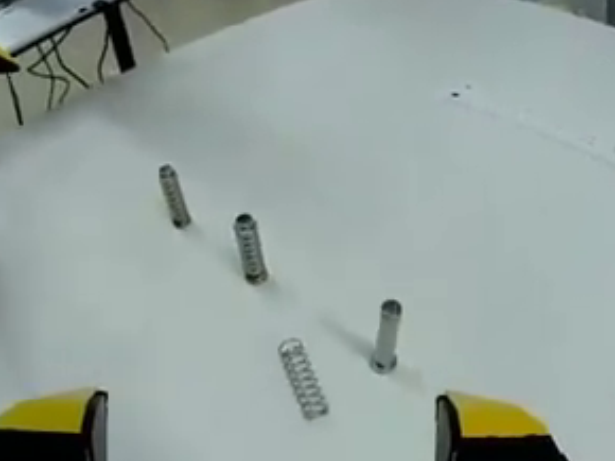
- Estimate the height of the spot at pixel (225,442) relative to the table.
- Roughly 0 mm.
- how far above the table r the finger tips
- Roughly 124 mm.
